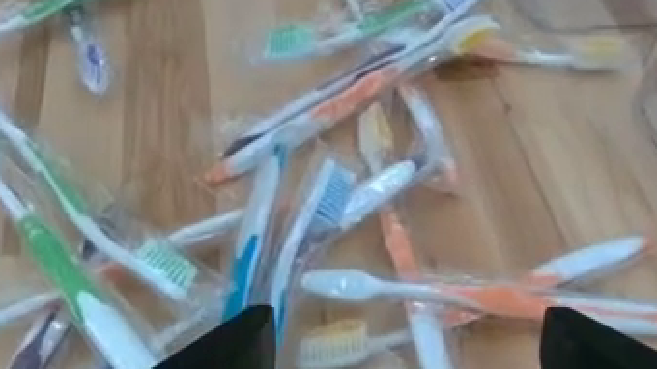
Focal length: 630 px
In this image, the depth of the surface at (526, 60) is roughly 38 cm.
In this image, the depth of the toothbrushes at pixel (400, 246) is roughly 29 cm.
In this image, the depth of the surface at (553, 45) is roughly 40 cm.
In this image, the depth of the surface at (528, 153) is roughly 34 cm.
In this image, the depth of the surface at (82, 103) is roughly 35 cm.
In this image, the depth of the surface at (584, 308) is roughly 27 cm.
